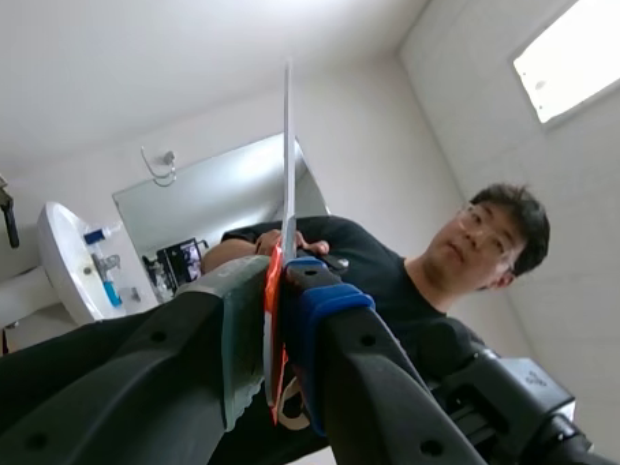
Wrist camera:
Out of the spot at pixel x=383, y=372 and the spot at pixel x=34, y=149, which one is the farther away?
the spot at pixel x=34, y=149
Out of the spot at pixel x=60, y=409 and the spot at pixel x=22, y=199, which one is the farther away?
the spot at pixel x=22, y=199
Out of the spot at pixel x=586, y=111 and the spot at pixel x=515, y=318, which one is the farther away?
the spot at pixel x=515, y=318
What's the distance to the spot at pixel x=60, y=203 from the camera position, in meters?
2.32 meters
